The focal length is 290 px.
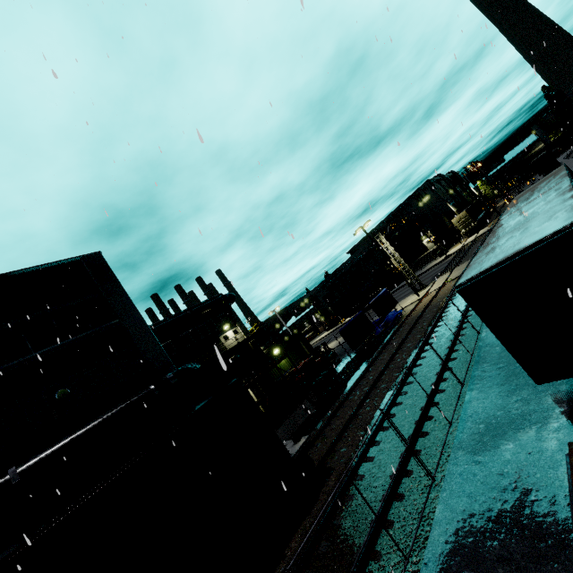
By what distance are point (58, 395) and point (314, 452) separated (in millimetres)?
11305

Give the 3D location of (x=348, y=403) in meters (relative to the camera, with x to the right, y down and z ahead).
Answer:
(3.53, 6.62, 16.23)

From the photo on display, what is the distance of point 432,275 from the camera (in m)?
40.4

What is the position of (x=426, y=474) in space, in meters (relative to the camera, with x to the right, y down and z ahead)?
(3.59, 4.83, 7.34)

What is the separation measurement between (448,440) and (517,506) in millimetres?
2520

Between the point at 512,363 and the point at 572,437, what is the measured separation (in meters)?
4.19

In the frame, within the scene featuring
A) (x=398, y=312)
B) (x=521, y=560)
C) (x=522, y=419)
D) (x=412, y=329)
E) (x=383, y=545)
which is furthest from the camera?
(x=398, y=312)

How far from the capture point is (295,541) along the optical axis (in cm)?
887

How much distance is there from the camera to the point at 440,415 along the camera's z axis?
948 centimetres

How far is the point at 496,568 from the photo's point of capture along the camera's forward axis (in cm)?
504

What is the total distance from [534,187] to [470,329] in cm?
848

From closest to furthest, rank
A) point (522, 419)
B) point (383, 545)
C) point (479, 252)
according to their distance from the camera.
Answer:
point (383, 545)
point (522, 419)
point (479, 252)

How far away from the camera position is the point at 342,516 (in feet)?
27.3

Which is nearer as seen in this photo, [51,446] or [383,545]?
[383,545]

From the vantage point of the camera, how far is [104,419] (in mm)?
11078

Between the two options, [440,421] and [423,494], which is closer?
[423,494]

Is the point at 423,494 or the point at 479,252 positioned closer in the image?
the point at 423,494

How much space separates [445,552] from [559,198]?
30.9ft

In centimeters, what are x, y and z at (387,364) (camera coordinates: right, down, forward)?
(606, 472, 1725)

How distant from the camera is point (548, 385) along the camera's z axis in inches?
321

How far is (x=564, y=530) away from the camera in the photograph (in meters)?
4.97

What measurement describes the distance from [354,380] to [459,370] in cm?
969

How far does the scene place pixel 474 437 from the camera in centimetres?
805
